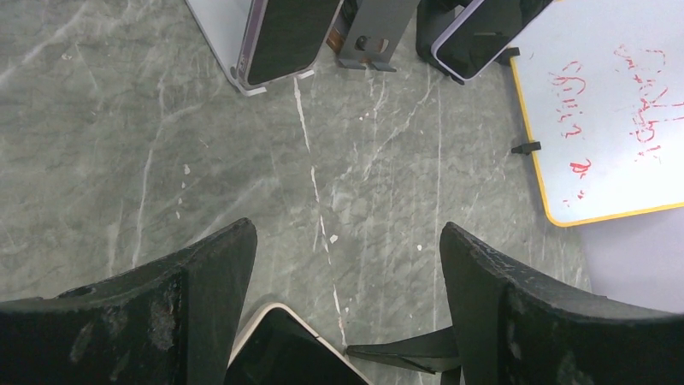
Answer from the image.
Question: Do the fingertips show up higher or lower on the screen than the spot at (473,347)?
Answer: higher

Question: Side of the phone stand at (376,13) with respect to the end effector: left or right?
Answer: right

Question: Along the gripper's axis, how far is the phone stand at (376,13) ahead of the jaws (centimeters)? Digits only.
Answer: 24.4

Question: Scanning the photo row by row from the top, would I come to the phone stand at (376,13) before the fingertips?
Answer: yes

